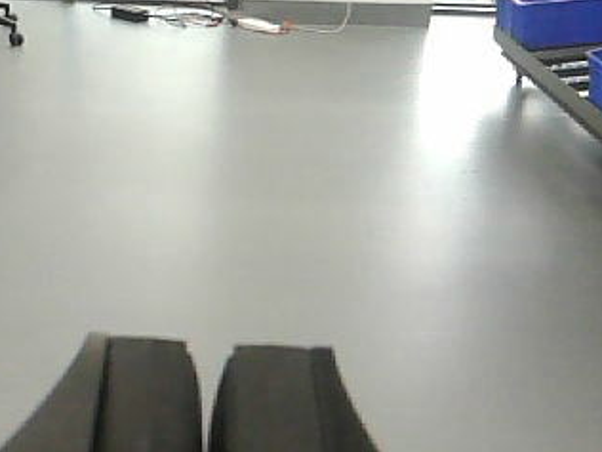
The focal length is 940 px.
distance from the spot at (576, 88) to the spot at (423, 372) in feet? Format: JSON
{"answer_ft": 5.0}

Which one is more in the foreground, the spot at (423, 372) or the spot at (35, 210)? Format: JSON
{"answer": "spot at (423, 372)"}

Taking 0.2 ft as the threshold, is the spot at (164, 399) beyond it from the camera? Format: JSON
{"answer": true}

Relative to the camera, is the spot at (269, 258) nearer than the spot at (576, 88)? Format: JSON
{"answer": true}

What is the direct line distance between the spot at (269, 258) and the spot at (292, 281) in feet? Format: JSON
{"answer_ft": 0.4}

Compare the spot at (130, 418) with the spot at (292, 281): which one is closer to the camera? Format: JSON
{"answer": "spot at (130, 418)"}

